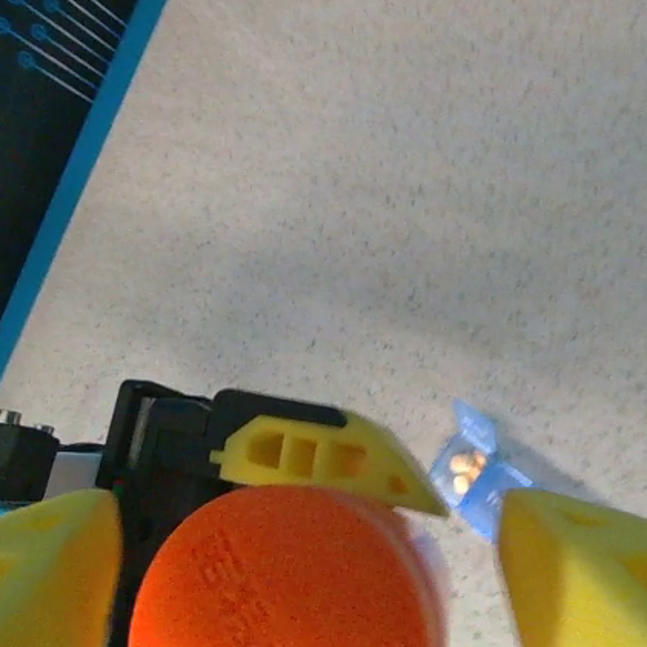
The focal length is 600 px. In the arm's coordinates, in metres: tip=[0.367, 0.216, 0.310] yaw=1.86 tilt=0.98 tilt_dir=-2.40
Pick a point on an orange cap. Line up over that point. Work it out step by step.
Orange cap: pixel (282, 570)
Where the gripper would land: (318, 520)
Gap right in the image ≈ -0.005 m
Gap up in the image ≈ -0.008 m
Image right, in the arm's axes = (cos(yaw), sin(yaw)) = (cos(1.86), sin(1.86)) = (-0.285, 0.958)
Image up, in the arm's axes = (-sin(yaw), cos(yaw)) = (-0.958, -0.285)
Move = gap right · image right + gap up · image up = -0.005 · (-0.285, 0.958) + (-0.008) · (-0.958, -0.285) = (0.009, -0.003) m
Target = tip + move = (0.367, 0.216) + (0.009, -0.003) = (0.376, 0.213) m
Length of the move = √(0.009² + (-0.003)²) = 0.009 m
Lined up before moving (within 0.02 m)? 0.009 < 0.02, so yes
